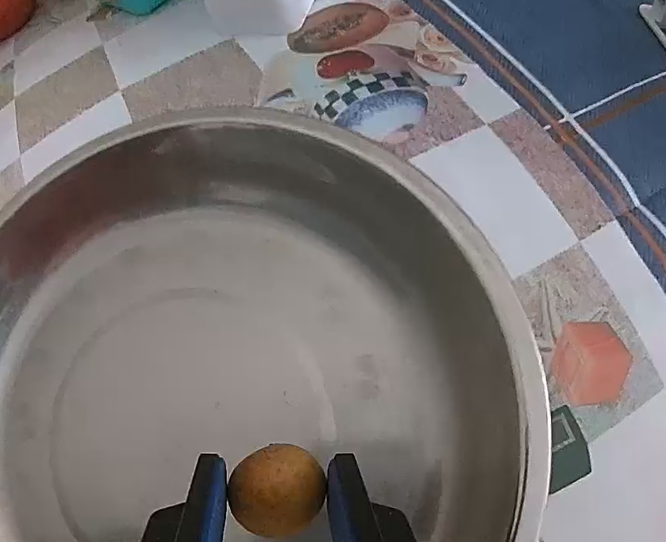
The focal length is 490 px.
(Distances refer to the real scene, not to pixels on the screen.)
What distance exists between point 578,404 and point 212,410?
127 millimetres

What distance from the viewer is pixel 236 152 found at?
173 mm

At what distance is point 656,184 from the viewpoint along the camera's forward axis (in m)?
0.173

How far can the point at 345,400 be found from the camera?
0.154 meters

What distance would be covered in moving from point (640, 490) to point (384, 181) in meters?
0.135

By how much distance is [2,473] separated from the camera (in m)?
0.155

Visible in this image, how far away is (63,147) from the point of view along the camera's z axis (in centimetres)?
22.0

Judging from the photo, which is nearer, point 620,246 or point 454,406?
point 454,406

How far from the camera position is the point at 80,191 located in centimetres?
17.7

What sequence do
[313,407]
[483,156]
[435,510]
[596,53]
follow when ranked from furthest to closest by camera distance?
[596,53], [483,156], [313,407], [435,510]

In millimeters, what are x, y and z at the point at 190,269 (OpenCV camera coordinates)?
(-54, -1, 181)

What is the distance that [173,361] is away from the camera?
0.168m

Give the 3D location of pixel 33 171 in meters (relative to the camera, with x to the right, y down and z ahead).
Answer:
(-0.155, -0.059, 0.218)

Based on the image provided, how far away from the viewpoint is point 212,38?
0.238m

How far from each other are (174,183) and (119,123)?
7.0 centimetres

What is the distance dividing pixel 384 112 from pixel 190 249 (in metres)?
0.099

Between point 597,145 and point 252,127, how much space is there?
14.4cm

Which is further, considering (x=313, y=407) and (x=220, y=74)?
(x=220, y=74)

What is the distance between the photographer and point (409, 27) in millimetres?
222

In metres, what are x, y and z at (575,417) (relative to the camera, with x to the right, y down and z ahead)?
(0.083, 0.045, 0.142)

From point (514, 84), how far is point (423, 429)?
0.156 metres

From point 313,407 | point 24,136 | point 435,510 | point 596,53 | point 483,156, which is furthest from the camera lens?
point 24,136

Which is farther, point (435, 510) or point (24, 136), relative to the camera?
point (24, 136)
